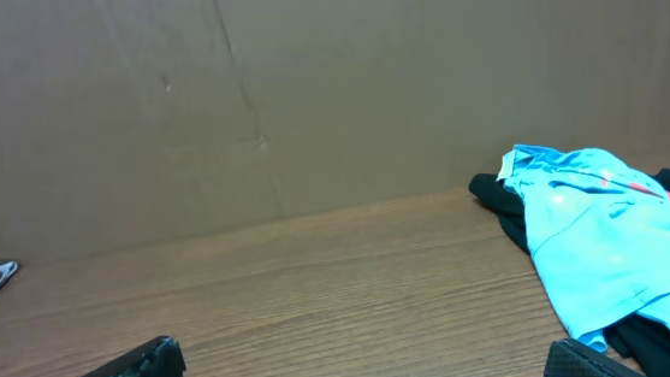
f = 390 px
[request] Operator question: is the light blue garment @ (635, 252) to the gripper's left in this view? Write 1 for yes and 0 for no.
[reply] 0
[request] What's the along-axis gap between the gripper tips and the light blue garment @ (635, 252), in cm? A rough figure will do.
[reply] The light blue garment @ (635, 252): 22 cm.
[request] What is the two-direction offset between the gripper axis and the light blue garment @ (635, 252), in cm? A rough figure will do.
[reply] You'd move 23 cm to the right and 10 cm down.
